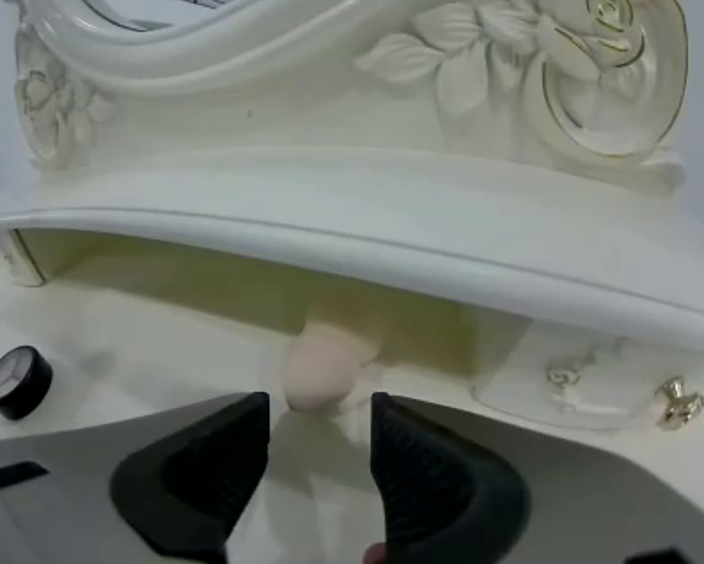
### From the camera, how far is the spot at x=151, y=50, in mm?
Roughly 118 mm from the viewpoint.

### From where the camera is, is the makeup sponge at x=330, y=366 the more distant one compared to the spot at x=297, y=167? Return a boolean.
false

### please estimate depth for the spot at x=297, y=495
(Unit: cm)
Estimated at 9.3 cm.

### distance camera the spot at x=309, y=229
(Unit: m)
Depth: 0.077 m.

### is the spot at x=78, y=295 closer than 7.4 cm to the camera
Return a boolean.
false

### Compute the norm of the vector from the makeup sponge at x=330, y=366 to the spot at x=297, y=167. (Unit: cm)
Around 9.8 cm.

